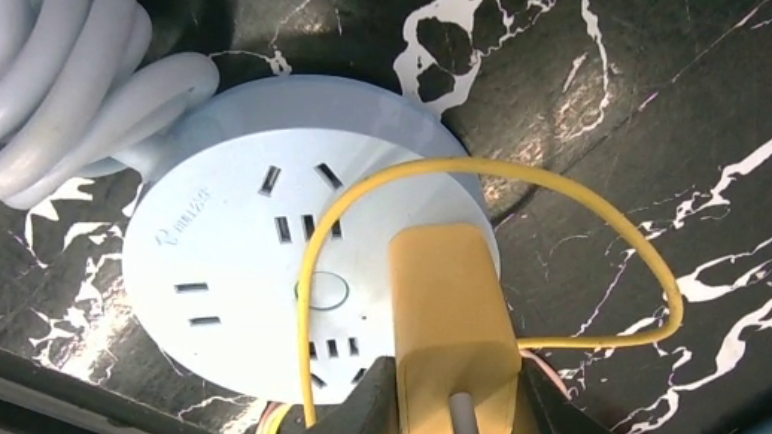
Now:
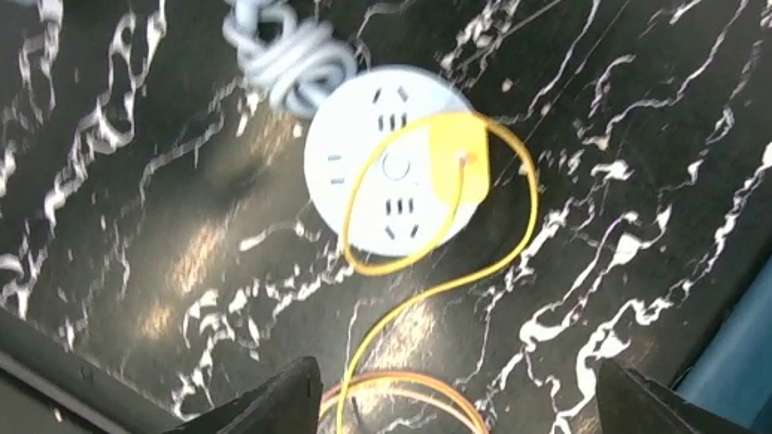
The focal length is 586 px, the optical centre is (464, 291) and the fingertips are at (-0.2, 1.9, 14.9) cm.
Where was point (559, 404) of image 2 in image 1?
[678, 378]
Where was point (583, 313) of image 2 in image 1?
out of view
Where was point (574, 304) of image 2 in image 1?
[768, 257]
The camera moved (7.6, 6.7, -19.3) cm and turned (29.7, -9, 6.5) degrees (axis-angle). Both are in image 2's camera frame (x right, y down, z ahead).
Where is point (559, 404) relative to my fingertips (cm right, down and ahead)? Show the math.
Match in image 1: (678, 378)
Lens distortion: small
Corrected for the turn = (678, 378) rotated by (-29.7, 9, -6.5) degrees = (898, 734)
Parallax in x = 898 - 559 = 339 px
Pixels from centre = 898 - 464 = 434 px
Depth = (focal length * move right - pixels from centre * move ahead) / parallax = (586 * 7.6 - 434 * (-19.3)) / 339 = (4453.6 - (-8376.2)) / 339 = 12829.8 / 339 = 37.8 cm
Right of the camera = (x - centre x) * depth / focal length = (559 - 464) * 37.8 / 586 = 6.1 cm
Down from the camera = (y - centre y) * depth / focal length = (404 - 291) * 37.8 / 586 = 7.3 cm
From the fingertips = (right, down, depth) - fingertips = (6.1, 7.3, 37.8) - (-0.2, 1.9, 14.9) = (6.3, 5.4, 22.9) cm
Between the fingers? no
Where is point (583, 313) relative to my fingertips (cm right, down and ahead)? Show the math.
Match in image 1: out of view, so can't triangulate
Estimated depth ~ 36.7 cm
Right of the camera = (x - centre x) * depth / focal length = (583 - 464) * 36.7 / 586 = 7.5 cm
Down from the camera = (y - centre y) * depth / focal length = (313 - 291) * 36.7 / 586 = 1.4 cm
From the fingertips = (right, down, depth) - fingertips = (7.5, 1.4, 36.7) - (-0.2, 1.9, 14.9) = (7.7, -0.5, 21.8) cm
Between the fingers? no
